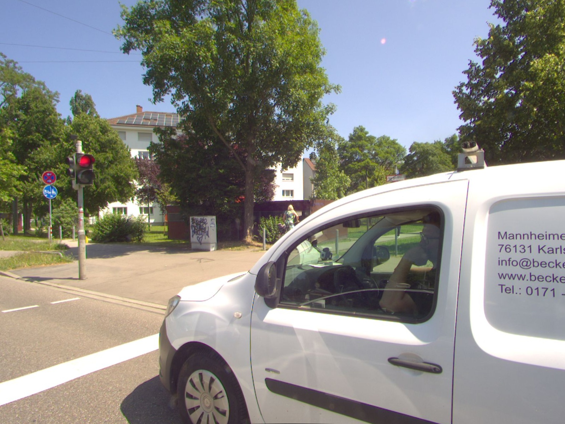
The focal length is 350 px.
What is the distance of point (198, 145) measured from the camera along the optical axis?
17605 mm

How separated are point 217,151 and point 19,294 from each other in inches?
387

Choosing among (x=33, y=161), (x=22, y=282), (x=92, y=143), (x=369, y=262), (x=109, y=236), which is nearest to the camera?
(x=369, y=262)

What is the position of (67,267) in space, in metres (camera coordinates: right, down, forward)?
(-6.41, 1.61, 10.46)

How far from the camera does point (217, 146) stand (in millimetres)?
15362

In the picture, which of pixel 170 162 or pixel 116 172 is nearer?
pixel 170 162

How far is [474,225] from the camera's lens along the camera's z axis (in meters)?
1.53

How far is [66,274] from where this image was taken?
9.47 meters

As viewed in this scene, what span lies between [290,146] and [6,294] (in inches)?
418

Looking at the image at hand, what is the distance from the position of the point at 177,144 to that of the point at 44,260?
7647mm

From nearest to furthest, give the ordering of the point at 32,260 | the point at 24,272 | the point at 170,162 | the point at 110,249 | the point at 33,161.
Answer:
the point at 24,272 < the point at 32,260 < the point at 110,249 < the point at 170,162 < the point at 33,161

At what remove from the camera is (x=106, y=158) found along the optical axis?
3047 cm

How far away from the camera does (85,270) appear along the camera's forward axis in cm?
878

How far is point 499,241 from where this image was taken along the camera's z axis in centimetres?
148

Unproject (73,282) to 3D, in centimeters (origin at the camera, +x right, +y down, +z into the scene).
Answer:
(-500, 163, 836)

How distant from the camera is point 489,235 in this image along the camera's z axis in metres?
1.49

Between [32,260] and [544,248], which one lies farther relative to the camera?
[32,260]

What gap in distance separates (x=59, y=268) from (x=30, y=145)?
33805 mm

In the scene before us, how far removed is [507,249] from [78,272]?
1063 cm

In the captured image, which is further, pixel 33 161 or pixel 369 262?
pixel 33 161

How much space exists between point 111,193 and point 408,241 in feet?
102

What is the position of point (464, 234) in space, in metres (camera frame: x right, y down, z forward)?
(0.82, 0.10, 1.55)

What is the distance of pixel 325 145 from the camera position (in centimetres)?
1754
